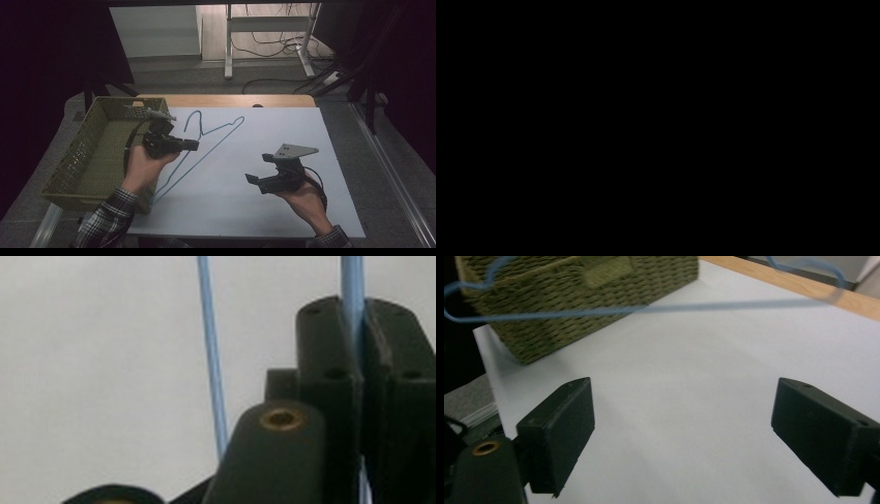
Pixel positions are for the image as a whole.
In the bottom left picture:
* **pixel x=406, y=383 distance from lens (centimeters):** 8
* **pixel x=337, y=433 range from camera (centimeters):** 9
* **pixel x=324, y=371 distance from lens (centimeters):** 9
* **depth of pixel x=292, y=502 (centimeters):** 6
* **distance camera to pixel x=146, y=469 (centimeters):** 28
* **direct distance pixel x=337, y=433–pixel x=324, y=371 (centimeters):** 1
